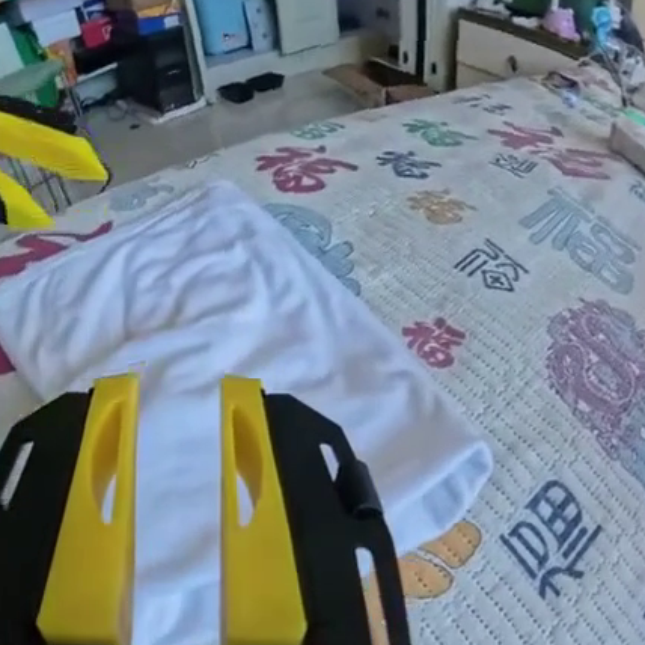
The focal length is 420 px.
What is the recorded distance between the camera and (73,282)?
13.49 inches

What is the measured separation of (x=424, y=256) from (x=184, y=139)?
156.5 cm

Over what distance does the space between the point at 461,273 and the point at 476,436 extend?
160 millimetres

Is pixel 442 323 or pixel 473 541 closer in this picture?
pixel 473 541

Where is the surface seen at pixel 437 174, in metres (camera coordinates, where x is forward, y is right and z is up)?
(0.511, 0.146, 0.177)

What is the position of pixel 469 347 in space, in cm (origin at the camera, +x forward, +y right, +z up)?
(33.1, 11.5, -1.6)

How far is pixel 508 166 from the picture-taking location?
1.782 ft

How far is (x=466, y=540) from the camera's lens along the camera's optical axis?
0.235m

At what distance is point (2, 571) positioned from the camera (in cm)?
4.6

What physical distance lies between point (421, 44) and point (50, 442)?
7.090 feet

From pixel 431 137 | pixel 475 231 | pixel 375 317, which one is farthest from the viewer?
pixel 431 137

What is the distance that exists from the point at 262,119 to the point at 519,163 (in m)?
1.469

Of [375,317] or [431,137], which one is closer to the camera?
[375,317]

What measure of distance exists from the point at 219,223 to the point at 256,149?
0.593 ft

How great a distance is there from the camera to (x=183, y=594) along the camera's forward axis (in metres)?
0.193

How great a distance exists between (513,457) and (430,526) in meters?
0.078

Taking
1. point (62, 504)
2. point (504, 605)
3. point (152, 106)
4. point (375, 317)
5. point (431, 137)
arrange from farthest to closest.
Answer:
point (152, 106) → point (431, 137) → point (375, 317) → point (504, 605) → point (62, 504)

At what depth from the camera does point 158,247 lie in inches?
15.31

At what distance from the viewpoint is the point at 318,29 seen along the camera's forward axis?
6.838ft

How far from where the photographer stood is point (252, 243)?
40.0cm

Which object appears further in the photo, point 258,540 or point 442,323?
point 442,323

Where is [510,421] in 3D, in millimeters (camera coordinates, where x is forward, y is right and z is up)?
(290, 136, -63)

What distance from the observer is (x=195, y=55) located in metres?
1.728
